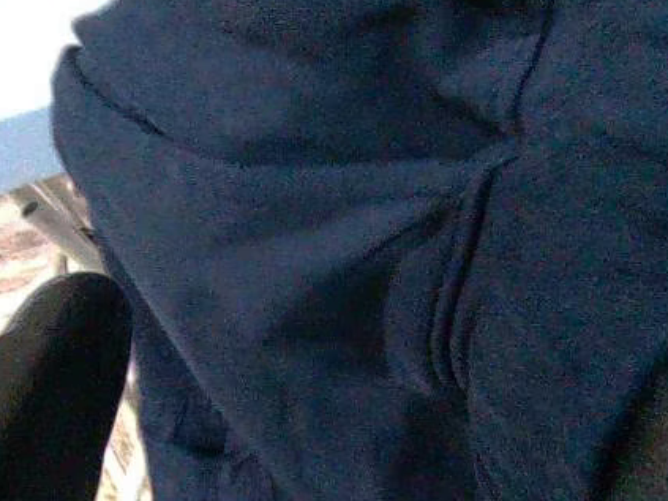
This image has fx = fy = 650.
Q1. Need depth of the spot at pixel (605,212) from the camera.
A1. 8.2 cm

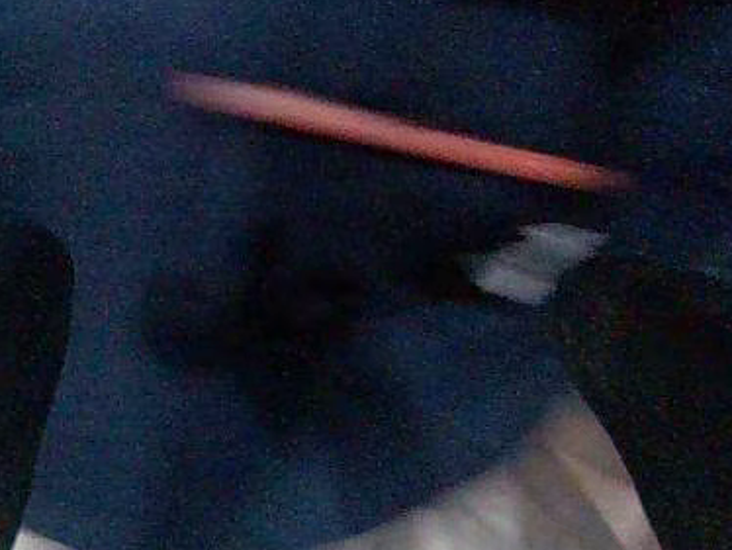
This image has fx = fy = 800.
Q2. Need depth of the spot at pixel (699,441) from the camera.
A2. 8.0 cm

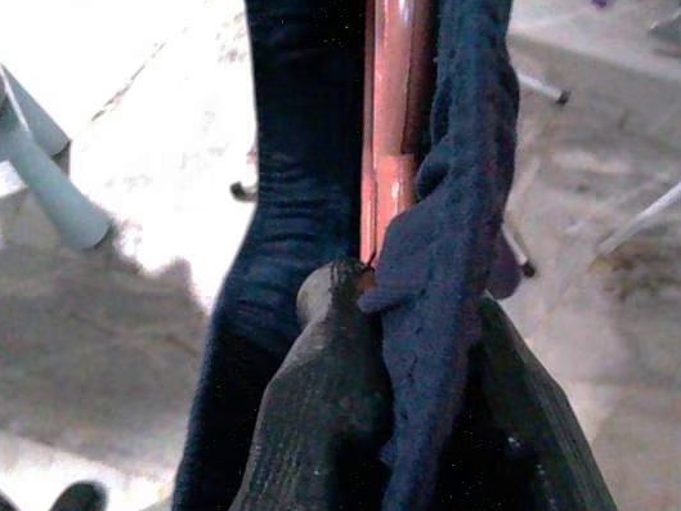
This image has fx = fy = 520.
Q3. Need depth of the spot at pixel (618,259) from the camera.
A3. 96.7 cm

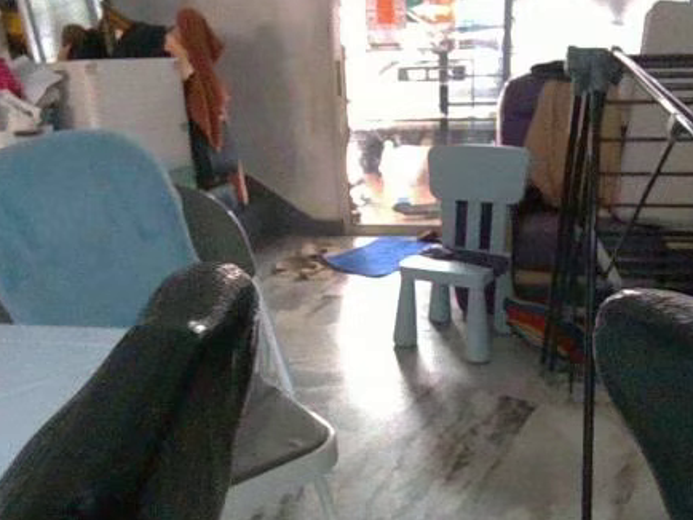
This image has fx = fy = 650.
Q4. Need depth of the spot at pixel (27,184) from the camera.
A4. 96.1 cm

